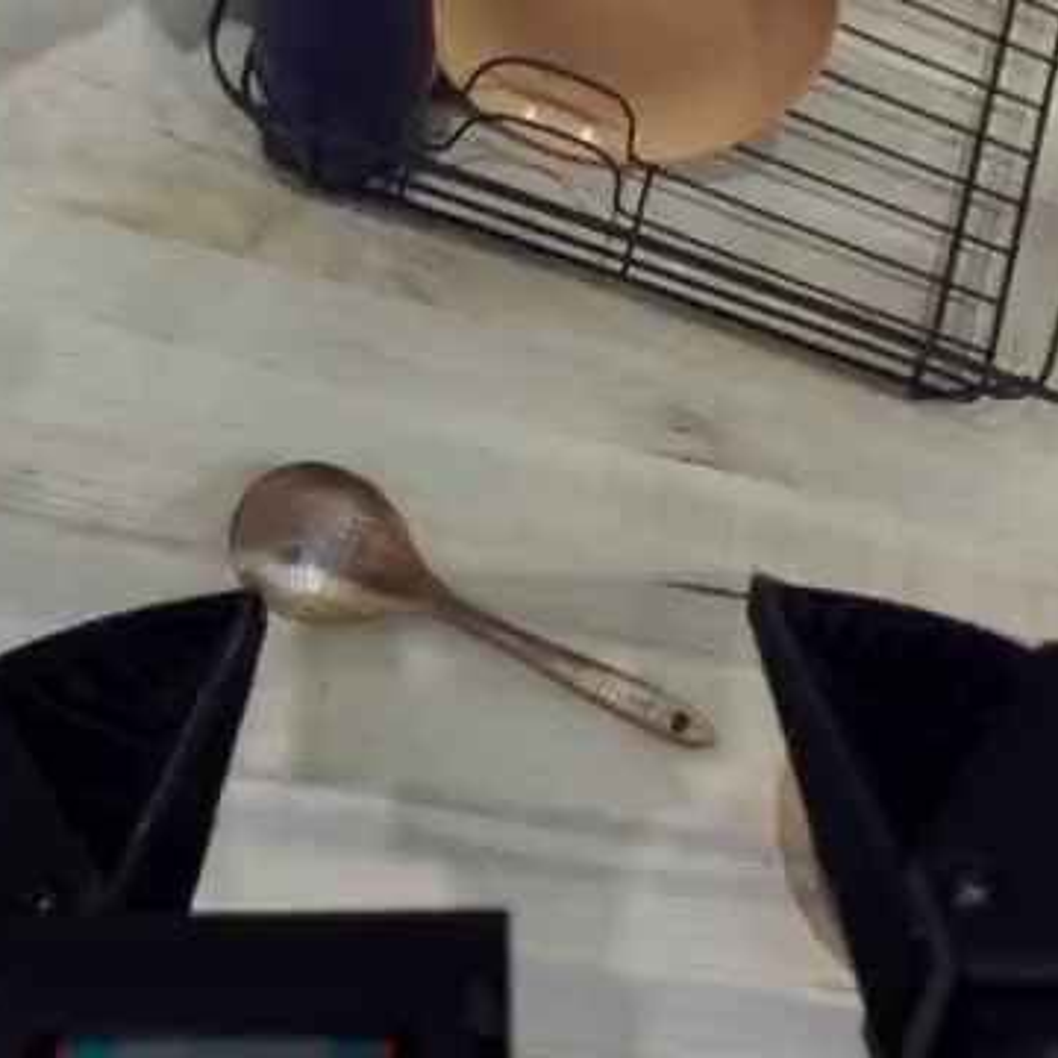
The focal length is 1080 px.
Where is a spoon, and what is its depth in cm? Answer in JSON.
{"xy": [324, 556], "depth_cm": 46.7}
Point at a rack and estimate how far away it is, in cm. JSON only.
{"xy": [894, 236], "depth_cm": 55.2}
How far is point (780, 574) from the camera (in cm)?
52.3
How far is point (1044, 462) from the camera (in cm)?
55.6
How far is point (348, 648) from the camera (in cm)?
48.2
